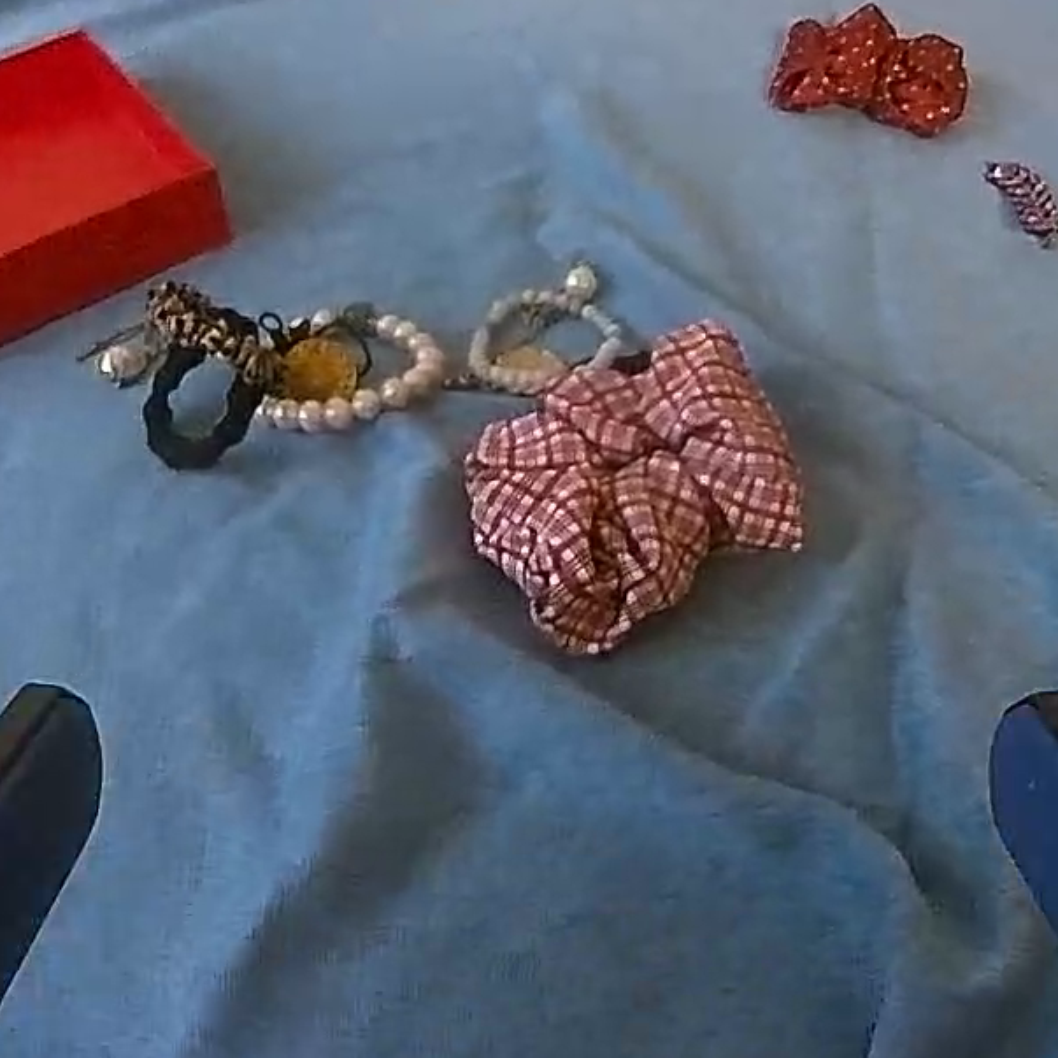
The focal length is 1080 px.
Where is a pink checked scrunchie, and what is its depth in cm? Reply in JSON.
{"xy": [599, 500], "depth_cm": 26.2}
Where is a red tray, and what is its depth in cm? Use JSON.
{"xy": [14, 192], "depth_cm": 48.2}
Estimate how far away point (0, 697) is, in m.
0.26
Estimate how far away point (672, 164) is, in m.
0.45
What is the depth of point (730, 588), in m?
0.28
